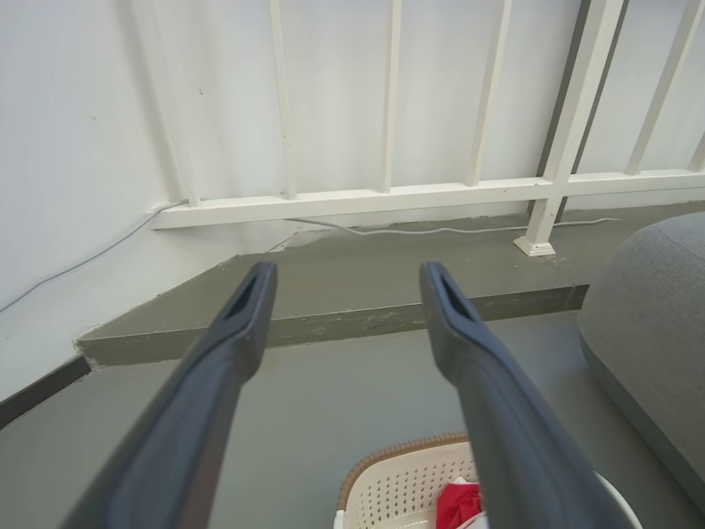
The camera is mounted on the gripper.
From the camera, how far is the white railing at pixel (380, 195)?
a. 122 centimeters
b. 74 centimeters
b
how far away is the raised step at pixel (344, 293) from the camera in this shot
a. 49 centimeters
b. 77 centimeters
b
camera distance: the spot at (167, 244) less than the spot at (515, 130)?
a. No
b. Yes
b
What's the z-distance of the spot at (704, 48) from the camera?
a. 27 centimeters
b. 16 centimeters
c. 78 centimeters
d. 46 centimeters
c
